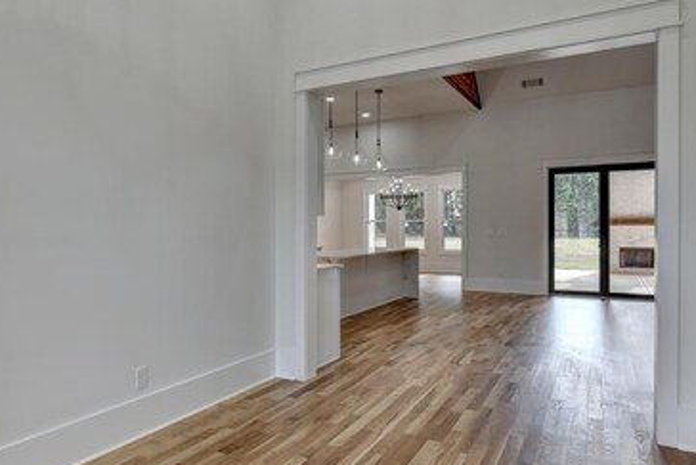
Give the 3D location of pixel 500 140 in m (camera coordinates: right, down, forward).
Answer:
(2.79, -1.72, 9.89)

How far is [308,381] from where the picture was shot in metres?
4.19

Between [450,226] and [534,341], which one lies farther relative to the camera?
[450,226]

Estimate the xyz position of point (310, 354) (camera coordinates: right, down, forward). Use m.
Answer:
(-0.33, 1.01, 4.28)

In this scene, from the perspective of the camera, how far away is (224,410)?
3.50 meters

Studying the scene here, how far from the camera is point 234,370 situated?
12.5ft

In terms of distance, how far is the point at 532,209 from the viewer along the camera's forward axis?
9.61 metres

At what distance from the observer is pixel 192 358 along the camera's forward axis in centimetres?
344

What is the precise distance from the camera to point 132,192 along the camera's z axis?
297 cm

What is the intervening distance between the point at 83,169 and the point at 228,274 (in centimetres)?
140

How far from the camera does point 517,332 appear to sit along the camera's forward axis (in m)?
6.28

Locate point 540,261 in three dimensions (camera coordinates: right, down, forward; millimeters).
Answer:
(3373, 501, 9537)

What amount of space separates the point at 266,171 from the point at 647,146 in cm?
730

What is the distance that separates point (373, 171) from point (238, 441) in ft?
27.8

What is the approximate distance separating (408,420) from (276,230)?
182cm

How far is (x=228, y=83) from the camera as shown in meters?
3.77

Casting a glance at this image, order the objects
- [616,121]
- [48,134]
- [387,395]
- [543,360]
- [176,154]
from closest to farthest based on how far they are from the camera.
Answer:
[48,134] < [176,154] < [387,395] < [543,360] < [616,121]

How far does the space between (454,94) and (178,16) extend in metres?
6.23

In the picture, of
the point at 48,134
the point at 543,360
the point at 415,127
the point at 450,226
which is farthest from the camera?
the point at 450,226

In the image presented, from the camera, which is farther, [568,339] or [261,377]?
[568,339]

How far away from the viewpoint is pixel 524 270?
964 cm

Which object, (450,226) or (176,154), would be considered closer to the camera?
(176,154)

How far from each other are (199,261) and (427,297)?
621 cm
